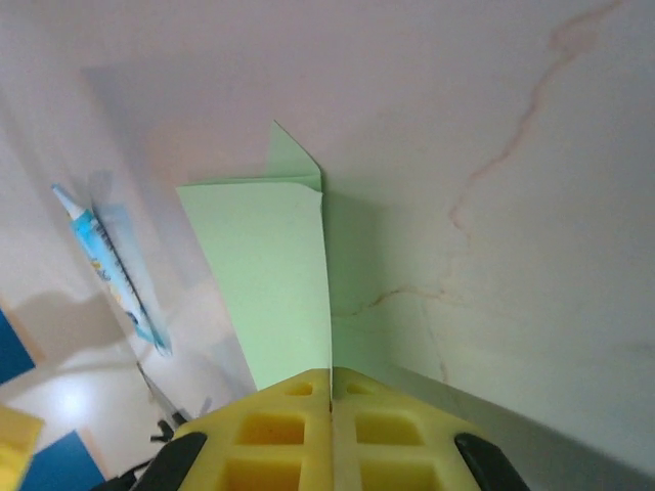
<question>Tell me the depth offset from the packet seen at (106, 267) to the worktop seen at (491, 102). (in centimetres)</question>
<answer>Roughly -29 centimetres.</answer>
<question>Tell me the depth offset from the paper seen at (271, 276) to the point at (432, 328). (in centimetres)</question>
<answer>Roughly -4 centimetres.</answer>
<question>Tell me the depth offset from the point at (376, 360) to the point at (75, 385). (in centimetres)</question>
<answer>Roughly 55 centimetres.</answer>
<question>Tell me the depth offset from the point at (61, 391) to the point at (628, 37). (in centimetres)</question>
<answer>Roughly -60 centimetres.</answer>
